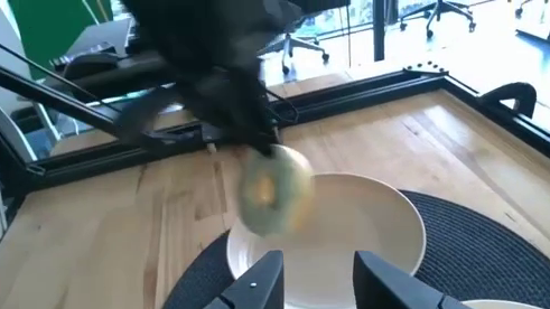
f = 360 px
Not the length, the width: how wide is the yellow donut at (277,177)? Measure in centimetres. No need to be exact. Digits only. 7
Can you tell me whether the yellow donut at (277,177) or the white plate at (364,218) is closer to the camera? yellow donut
